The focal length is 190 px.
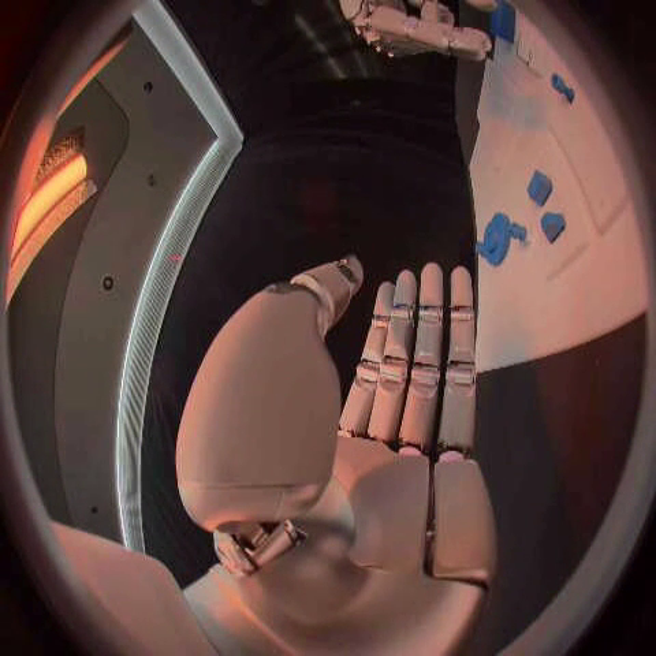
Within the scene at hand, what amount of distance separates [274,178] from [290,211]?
0.34 m

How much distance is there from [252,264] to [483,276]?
0.97 m

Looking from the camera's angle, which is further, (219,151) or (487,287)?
(219,151)

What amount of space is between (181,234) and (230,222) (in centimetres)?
54.7

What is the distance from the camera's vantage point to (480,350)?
0.764 ft

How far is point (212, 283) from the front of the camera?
1.00 m

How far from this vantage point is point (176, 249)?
3.754ft

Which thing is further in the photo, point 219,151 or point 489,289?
point 219,151

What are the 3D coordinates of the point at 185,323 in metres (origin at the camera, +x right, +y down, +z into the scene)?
(-0.990, -0.028, 1.041)

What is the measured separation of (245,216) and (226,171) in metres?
0.73

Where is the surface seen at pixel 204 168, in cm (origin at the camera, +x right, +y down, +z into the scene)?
(-106.8, -108.5, 113.4)

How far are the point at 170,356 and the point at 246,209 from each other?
99.4 centimetres

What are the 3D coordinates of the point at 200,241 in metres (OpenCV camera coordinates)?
(-0.993, -0.534, 1.155)

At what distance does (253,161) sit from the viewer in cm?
115.0

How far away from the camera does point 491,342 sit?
7.83 inches

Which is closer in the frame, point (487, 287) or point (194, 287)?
point (487, 287)

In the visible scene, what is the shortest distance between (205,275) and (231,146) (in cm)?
107.0

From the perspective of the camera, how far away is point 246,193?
1.07m

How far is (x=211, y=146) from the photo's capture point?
3.655ft

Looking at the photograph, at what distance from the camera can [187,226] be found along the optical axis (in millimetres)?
1169

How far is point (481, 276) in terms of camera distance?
0.24m
